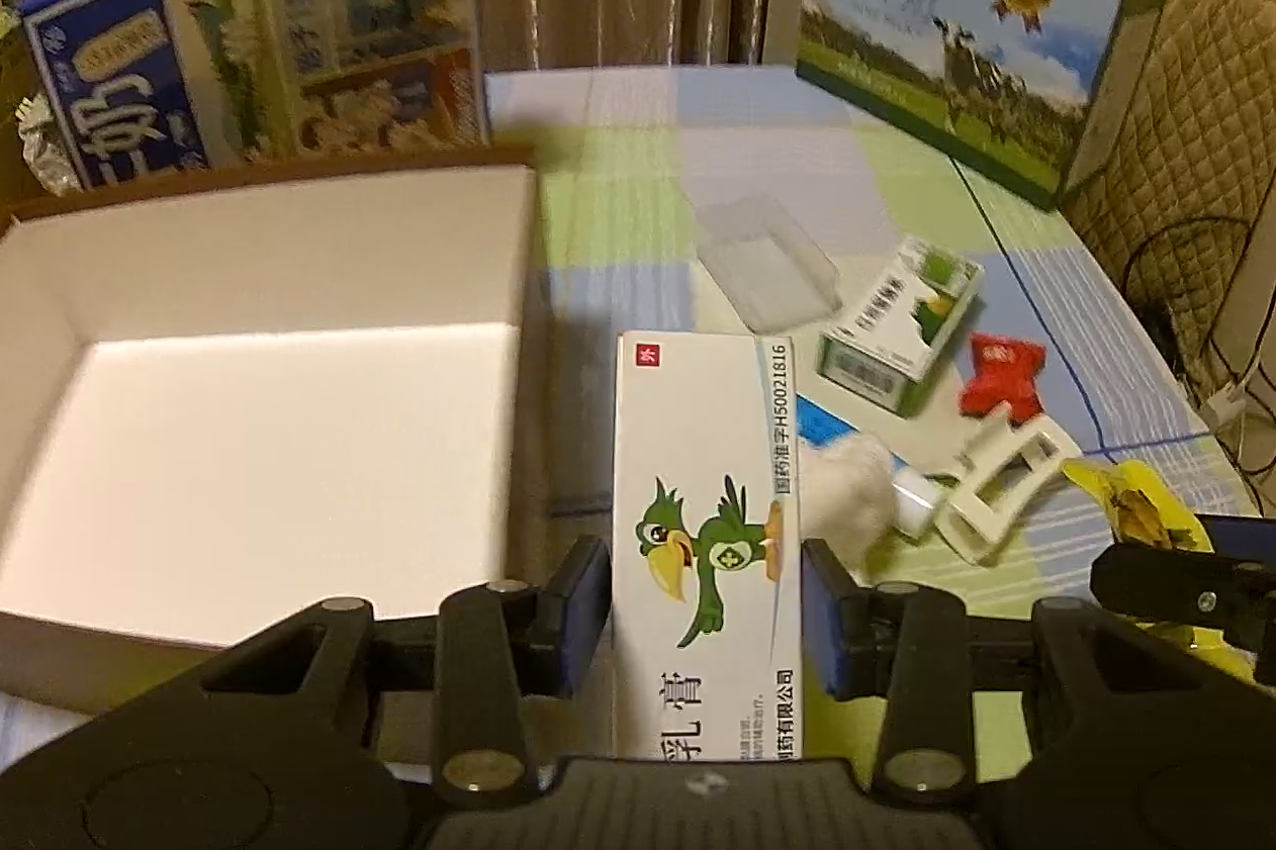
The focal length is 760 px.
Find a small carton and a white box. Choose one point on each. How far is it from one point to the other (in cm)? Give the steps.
Small carton: pixel (884, 348), depth ≈ 38.0 cm
White box: pixel (204, 407), depth ≈ 35.6 cm
Offset across the image ≈ 37.4 cm
Depth offset = 38.0 − 35.6 = 2.4 cm
Straight-line distance = √(offset across the image² + depth offset²) = √(37.4² + 2.4²) = 37.5 cm
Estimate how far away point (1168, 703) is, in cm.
6.2
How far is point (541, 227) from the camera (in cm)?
33.8
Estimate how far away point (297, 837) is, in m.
0.046
